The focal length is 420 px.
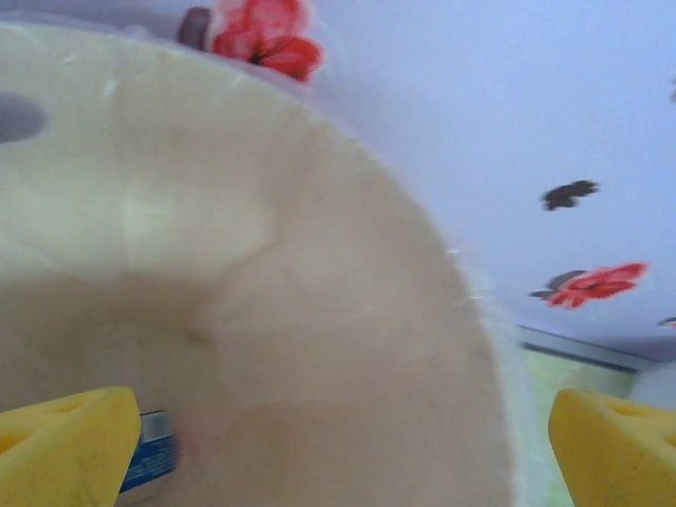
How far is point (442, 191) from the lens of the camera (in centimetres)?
35.0

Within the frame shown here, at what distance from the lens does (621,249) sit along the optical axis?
396 mm

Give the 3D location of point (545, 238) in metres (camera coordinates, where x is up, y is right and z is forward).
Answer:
(0.014, 0.197, 0.391)

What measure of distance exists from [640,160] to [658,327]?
0.343 metres

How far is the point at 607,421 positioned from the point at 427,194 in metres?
0.295

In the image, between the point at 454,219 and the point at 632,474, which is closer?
the point at 632,474

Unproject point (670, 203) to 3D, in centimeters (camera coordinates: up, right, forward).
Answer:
(4.1, 27.1, 33.5)

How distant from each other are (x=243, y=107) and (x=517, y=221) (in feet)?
0.931

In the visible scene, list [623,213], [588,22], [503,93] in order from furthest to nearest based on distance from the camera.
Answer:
[623,213], [503,93], [588,22]

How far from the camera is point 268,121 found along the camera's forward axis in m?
0.189

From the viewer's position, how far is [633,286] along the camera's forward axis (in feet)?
1.478

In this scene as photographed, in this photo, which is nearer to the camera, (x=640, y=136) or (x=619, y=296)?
(x=640, y=136)

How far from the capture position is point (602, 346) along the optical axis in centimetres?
58.9

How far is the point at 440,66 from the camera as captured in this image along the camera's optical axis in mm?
252

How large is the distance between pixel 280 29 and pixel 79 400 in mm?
229

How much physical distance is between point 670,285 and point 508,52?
0.362 metres

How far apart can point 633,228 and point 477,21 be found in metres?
0.255

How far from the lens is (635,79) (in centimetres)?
24.8

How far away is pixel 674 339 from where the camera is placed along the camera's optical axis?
55.2 cm

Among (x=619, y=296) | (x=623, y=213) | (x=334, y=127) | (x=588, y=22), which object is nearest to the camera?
(x=334, y=127)

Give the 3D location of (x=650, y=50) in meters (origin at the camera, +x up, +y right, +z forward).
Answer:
(0.114, 0.176, 0.232)

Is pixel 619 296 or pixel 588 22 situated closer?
pixel 588 22

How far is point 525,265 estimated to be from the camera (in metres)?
0.436
